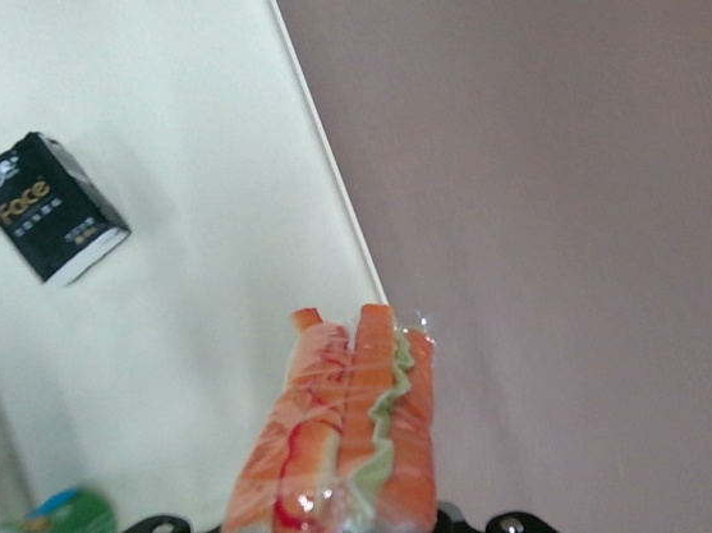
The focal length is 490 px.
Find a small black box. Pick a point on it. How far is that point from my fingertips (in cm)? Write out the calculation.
Where the fingertips would meet: pixel (358, 476), depth ~ 15.5 cm
Small black box: pixel (35, 191), depth ~ 28.0 cm
Forward = object depth - fingertip depth = 28.0 - 15.5 = 12.5 cm
Right of the fingertips ~ -19.3 cm
Down from the fingertips ~ -12.0 cm
Straight-line distance = sqrt(forward**2 + right**2 + down**2) = sqrt(12.5**2 + (-19.3)**2 + (-12.0)**2) = 25.9 cm
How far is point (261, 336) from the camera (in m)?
0.31
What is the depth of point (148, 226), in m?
0.31
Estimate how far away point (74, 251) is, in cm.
28.2
